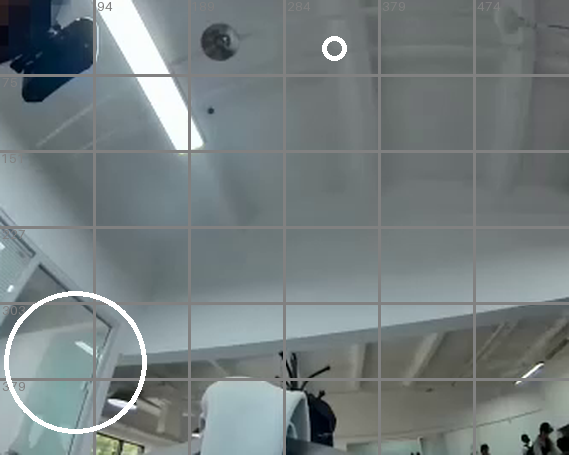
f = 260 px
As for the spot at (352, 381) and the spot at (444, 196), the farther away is the spot at (352, 381).
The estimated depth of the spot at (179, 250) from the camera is 2.89 m.
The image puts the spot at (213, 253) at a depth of 2.71 m.
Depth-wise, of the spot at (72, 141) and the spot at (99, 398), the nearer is the spot at (99, 398).
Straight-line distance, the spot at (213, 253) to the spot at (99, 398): 1.80 m.
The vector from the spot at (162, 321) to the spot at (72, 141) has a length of 1.99 m.
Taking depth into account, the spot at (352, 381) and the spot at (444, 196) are 4.87 m apart.
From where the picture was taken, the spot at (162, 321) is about 2.10 m away.
